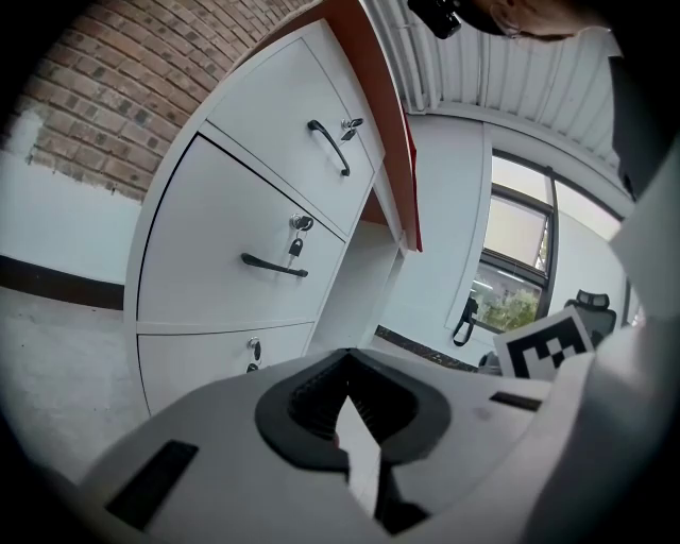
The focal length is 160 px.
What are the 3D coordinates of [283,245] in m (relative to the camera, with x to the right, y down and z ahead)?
(-0.081, -0.036, 0.208)

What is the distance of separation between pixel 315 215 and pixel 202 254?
16.2 centimetres

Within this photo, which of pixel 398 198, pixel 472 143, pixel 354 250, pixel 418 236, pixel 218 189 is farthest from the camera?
pixel 472 143

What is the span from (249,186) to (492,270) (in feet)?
6.36

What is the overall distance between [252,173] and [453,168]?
1908mm

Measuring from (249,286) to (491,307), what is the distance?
1.90 m

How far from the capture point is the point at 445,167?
1.30 m

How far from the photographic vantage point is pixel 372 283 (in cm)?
83.2

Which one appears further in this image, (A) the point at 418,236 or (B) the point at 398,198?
(A) the point at 418,236

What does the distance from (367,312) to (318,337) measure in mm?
313

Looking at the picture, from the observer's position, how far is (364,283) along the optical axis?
0.85 meters

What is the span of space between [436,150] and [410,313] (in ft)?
5.75

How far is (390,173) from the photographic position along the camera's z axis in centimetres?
43.5

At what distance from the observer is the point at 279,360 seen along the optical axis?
280mm

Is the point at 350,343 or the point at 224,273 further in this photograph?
the point at 350,343

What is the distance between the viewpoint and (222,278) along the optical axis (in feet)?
0.49

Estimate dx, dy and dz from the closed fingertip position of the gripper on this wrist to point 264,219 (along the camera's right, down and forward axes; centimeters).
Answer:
(-10.0, -11.5, 6.1)

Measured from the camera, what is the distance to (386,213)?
545 millimetres

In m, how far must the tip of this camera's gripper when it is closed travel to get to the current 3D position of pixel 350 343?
0.79

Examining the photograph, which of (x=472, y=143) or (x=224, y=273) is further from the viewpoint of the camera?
(x=472, y=143)

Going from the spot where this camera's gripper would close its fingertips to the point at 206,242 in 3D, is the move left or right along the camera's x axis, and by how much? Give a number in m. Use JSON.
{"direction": "left", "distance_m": 0.138}

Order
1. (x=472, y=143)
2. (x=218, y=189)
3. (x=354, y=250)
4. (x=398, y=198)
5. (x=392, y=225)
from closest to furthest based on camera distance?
1. (x=218, y=189)
2. (x=398, y=198)
3. (x=392, y=225)
4. (x=354, y=250)
5. (x=472, y=143)

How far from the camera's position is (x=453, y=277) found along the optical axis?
1153 millimetres

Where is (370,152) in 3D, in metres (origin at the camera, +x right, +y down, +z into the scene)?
(0.058, -0.261, 0.299)

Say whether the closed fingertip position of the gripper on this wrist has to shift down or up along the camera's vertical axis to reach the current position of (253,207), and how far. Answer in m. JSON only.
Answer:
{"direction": "up", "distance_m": 0.124}

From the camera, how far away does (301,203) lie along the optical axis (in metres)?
0.21

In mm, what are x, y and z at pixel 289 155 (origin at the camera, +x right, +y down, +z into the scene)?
(-65, -141, 163)
